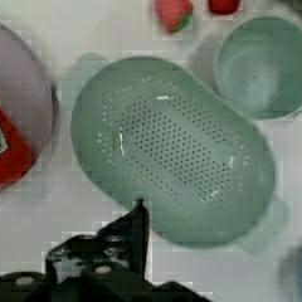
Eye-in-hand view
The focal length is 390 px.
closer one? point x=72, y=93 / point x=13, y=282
point x=13, y=282
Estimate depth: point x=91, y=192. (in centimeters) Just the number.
53
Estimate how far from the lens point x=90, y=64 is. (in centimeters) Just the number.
54
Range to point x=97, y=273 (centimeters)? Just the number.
10
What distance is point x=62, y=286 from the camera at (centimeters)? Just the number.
10
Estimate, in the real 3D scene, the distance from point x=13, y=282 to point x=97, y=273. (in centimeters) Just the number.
2
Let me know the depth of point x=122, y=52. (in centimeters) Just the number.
54
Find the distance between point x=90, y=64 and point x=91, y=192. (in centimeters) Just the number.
17
